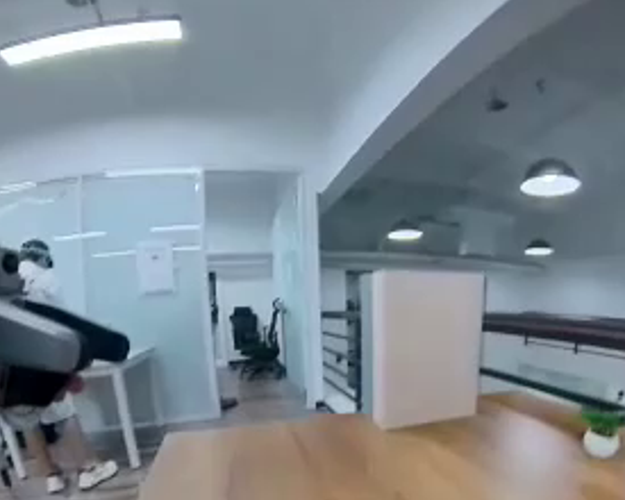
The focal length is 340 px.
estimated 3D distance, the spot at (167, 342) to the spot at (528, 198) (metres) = 5.69
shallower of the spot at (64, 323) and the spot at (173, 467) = spot at (64, 323)
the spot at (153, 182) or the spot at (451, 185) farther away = spot at (451, 185)
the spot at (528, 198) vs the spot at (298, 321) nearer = spot at (298, 321)
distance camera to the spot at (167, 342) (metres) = 2.81
